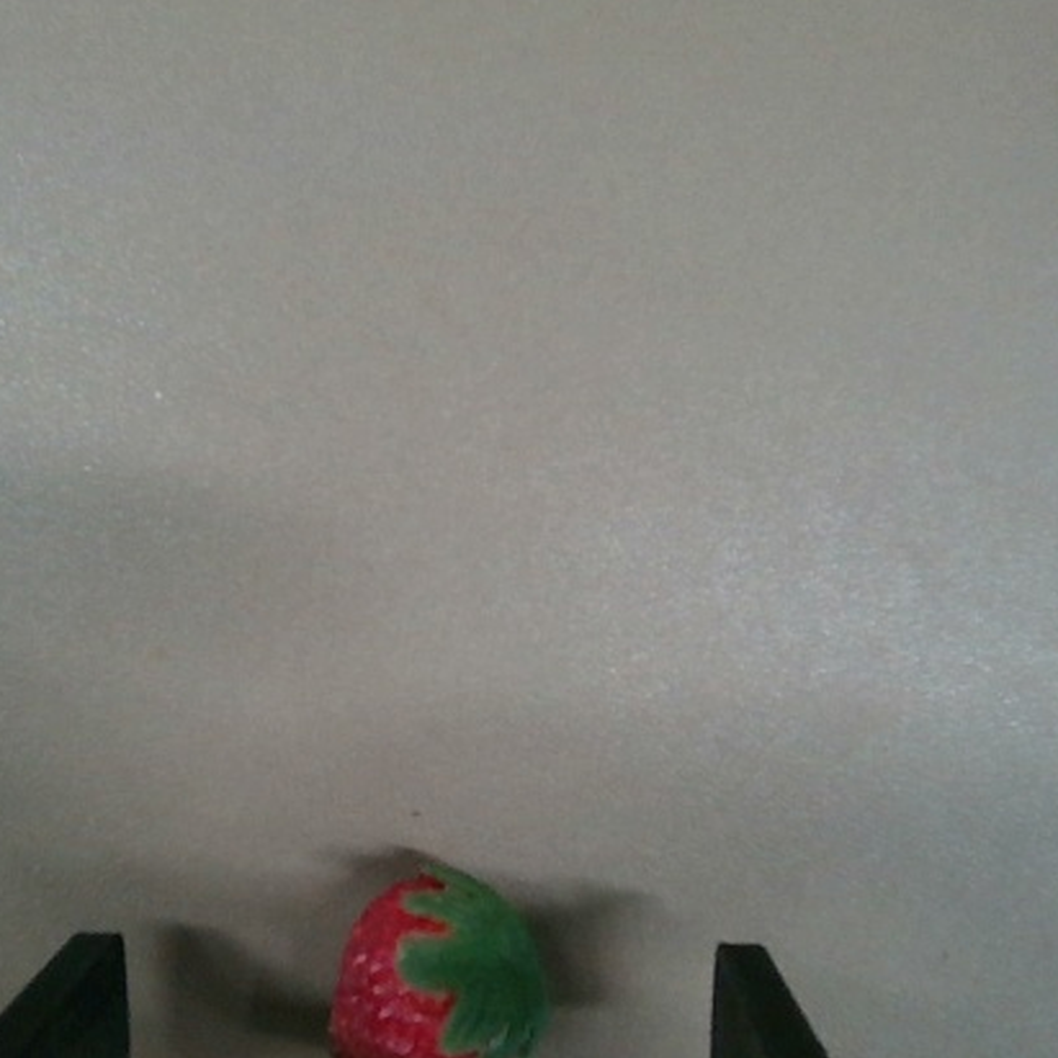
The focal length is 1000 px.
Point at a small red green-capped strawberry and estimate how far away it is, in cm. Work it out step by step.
Position in the image: (438, 997)
Endpoints: (343, 957), (548, 1008)
Apparent size = √((548 - 343)² + (1008 - 957)²) = 211 px
True size ≈ 3.3 cm
Depth = focal length × true size / apparent size = 1000 × 3.3 / 211 = 15.6 cm
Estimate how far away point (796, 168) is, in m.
0.160
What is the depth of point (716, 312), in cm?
16.0
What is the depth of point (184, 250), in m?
0.151
